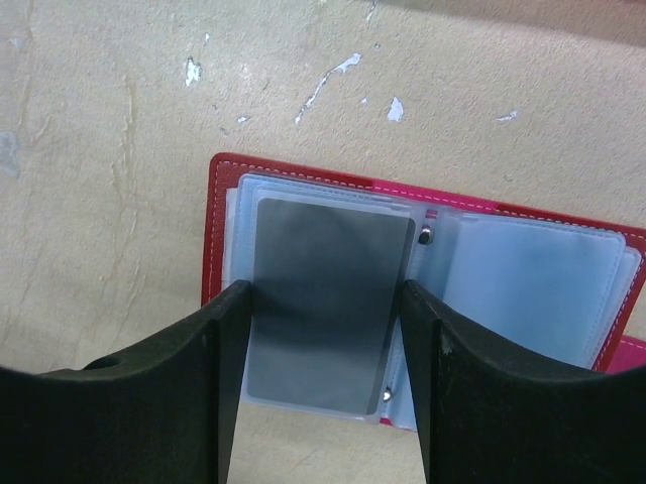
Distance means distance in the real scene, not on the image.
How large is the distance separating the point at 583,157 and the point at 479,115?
38mm

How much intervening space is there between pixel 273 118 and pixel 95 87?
6.6 centimetres

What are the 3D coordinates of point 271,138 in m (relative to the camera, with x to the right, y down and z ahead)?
(-0.021, -0.039, 0.141)

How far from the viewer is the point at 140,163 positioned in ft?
0.488

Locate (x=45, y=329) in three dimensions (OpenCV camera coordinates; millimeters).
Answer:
(-130, 38, 180)

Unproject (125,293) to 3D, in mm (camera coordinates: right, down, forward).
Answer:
(-87, 20, 169)

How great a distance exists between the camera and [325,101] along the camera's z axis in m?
0.135

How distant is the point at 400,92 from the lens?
13.1 cm

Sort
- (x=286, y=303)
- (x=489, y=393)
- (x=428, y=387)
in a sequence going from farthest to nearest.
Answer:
(x=286, y=303) > (x=428, y=387) > (x=489, y=393)

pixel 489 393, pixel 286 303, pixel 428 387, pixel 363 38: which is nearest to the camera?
pixel 489 393

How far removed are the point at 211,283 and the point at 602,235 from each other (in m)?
0.146

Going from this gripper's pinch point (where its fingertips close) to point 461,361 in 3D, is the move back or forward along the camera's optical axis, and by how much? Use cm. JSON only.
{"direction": "back", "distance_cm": 7.0}

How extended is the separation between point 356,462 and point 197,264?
0.389 ft

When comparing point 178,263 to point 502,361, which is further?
point 178,263

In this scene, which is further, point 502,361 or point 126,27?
point 126,27

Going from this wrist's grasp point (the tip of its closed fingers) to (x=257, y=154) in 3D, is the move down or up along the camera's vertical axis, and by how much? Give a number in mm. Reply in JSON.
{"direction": "up", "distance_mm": 49}

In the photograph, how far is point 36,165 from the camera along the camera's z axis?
153 mm

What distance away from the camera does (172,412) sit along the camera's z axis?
0.072 metres

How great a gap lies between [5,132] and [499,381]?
0.187m

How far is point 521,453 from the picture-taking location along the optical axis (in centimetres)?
6.0

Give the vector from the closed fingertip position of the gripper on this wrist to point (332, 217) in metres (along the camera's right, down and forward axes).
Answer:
(0.002, -0.026, -0.015)

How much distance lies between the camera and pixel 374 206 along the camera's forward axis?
135mm

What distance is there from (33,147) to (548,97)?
187 mm

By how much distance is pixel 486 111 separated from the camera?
130 mm

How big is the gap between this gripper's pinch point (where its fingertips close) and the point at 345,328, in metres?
0.016

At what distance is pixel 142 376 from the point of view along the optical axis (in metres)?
0.062

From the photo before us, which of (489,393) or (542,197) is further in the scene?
(542,197)
